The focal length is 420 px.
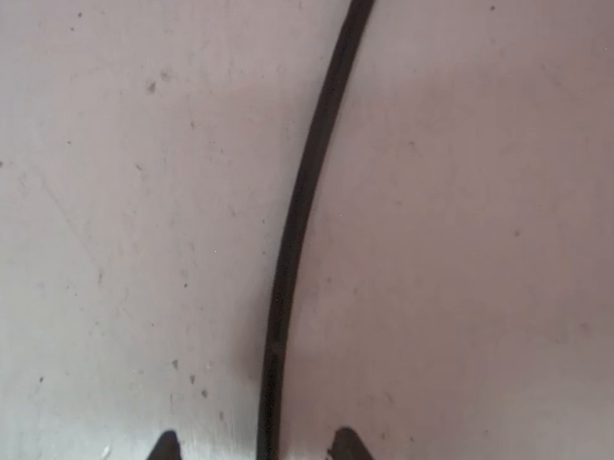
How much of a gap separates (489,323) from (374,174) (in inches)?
1.87

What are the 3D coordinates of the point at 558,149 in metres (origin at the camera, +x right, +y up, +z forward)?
(0.064, 0.020, 0.119)

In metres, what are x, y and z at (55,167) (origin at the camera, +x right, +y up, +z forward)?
(-0.077, 0.018, 0.120)

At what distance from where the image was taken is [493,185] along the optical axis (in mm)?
119

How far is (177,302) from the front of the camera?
0.120m

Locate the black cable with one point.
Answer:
(314, 149)

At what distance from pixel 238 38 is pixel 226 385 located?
0.307ft

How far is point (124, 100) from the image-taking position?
0.119 m

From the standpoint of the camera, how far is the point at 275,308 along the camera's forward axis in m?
0.116

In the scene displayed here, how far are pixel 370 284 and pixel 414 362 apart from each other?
0.022m

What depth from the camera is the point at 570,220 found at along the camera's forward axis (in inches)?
4.70

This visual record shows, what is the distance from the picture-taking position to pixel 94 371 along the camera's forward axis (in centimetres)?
12.1

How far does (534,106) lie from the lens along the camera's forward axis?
0.390 ft

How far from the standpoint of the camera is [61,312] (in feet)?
0.395

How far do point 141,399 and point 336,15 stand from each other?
118 mm
